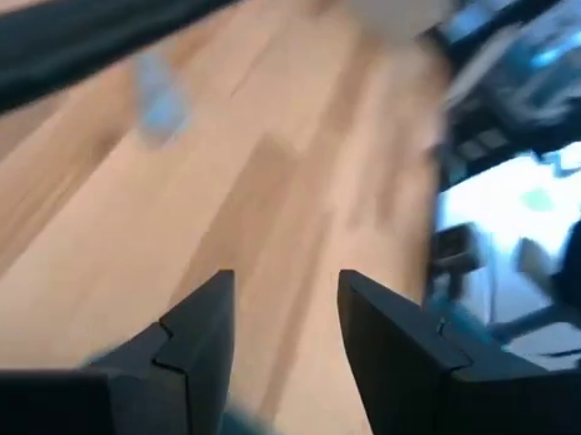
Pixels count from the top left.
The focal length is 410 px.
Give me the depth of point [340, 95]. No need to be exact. In this image, the depth of point [340, 95] is roughly 480 millimetres.
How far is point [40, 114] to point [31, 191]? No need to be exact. The straight-line distance between point [40, 114] and point [31, 191] is 53 millimetres.
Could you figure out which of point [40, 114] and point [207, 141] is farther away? Of point [40, 114] and point [207, 141], the camera is farther from point [207, 141].
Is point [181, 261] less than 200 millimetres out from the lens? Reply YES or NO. NO
